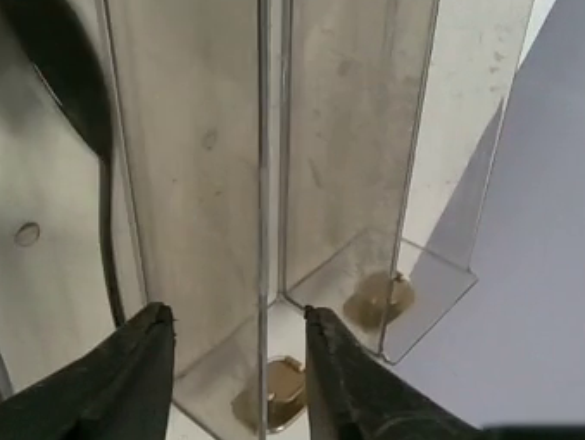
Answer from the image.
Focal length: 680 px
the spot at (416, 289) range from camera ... 13.4 inches
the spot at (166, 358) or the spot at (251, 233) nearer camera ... the spot at (166, 358)
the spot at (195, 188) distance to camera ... 9.9 inches
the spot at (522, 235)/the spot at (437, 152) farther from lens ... the spot at (522, 235)
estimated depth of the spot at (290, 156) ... 11.2 inches
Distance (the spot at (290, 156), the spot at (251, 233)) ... 1.5 inches
